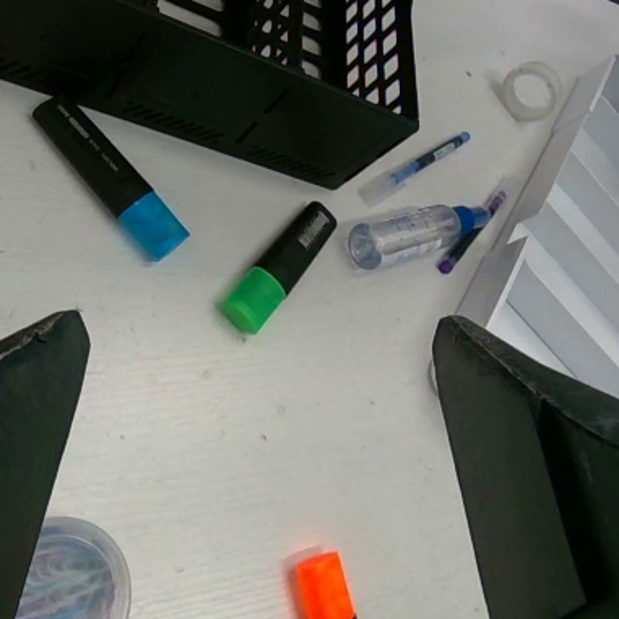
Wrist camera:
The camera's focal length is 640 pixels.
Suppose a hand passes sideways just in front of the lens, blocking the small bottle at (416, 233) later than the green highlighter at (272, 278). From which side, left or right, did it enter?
left
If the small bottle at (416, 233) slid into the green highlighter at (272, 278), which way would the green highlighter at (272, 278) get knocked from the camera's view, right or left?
left
